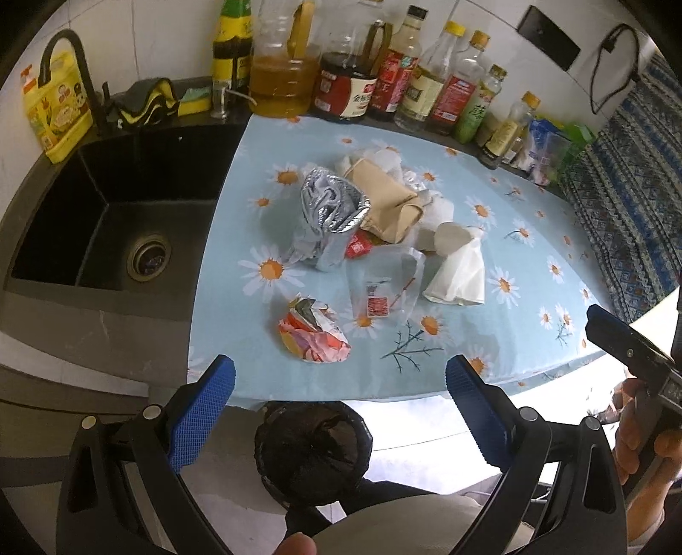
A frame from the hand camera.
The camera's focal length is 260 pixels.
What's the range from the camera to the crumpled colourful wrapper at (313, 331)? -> 20.0 cm.
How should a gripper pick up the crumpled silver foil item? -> Grasp it gently around its middle.
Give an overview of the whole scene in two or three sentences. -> Crumpled paper, foil and plastic packaging are scattered on a light blue cloth with daisies, beside a dark sink. Bottles and jugs of liquid line the tiled wall at the back, and a bin with a black bag stands on the floor in front. Two gripper jaws with blue pads reach in from the bottom, and a hand holds a black device at the right.
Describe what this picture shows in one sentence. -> A gripper's two jaws face a kitchen counter where crumpled packaging lies on a flowered cloth, with a sink to the left and bottles along the back.
